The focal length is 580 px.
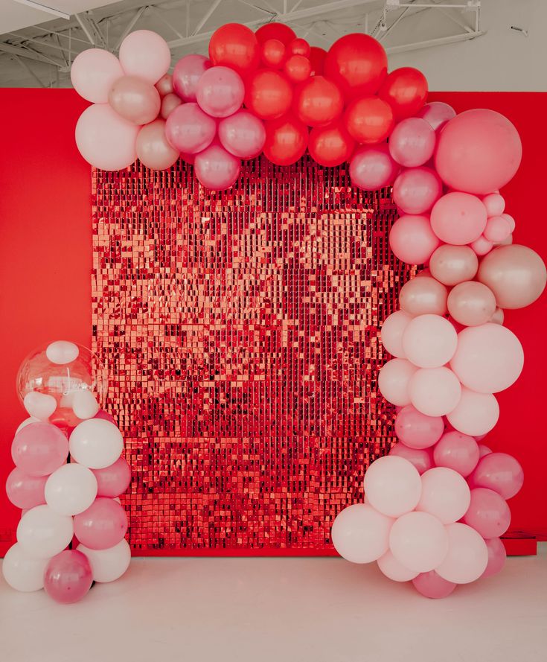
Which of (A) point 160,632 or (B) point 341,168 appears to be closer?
(A) point 160,632

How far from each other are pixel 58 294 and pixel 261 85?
1.55 metres

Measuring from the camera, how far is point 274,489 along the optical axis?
3.16m

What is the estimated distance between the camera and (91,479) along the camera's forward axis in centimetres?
257

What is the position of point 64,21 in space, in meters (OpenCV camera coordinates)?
(-2.61, -3.86, 7.24)

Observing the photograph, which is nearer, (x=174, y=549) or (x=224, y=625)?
(x=224, y=625)

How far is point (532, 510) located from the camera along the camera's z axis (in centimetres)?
325

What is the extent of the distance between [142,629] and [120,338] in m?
1.44

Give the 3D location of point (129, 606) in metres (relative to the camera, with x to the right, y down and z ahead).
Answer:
(-0.63, 1.21, 2.55)

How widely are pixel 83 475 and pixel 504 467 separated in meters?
1.94

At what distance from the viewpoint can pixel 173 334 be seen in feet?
10.3

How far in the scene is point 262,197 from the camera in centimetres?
314

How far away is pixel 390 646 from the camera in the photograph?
2.25 metres

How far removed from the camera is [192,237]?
314 centimetres

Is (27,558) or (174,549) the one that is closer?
(27,558)

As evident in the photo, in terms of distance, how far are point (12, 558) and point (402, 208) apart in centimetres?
242

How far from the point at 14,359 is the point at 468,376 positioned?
7.76 ft

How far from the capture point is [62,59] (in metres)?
8.09

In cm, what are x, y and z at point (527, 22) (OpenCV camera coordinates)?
(267, -324, 611)

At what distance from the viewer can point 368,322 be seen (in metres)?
3.16

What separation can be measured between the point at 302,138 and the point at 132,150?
827mm
